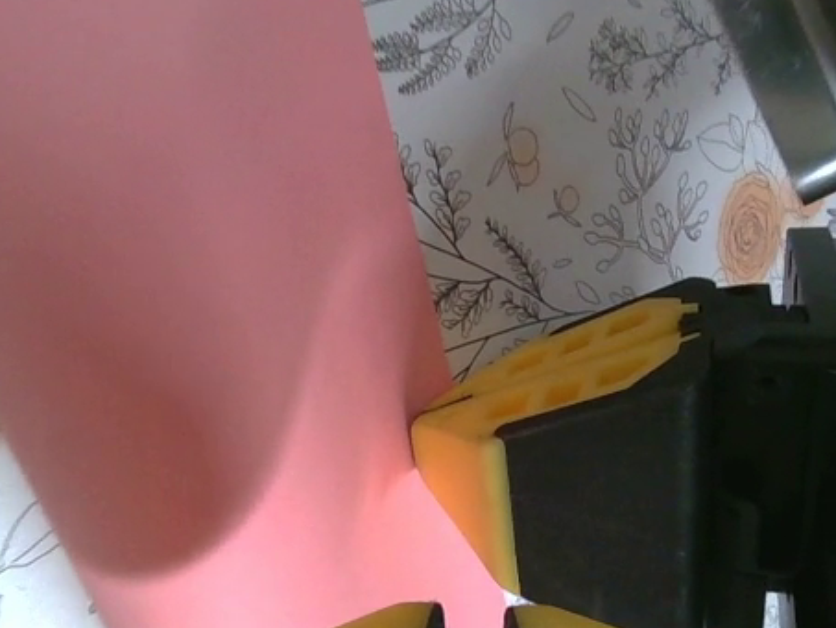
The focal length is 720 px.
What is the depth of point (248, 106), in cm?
12.5
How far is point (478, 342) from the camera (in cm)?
17.2
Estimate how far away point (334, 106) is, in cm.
13.6
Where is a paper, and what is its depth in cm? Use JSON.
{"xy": [133, 169], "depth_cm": 11.3}
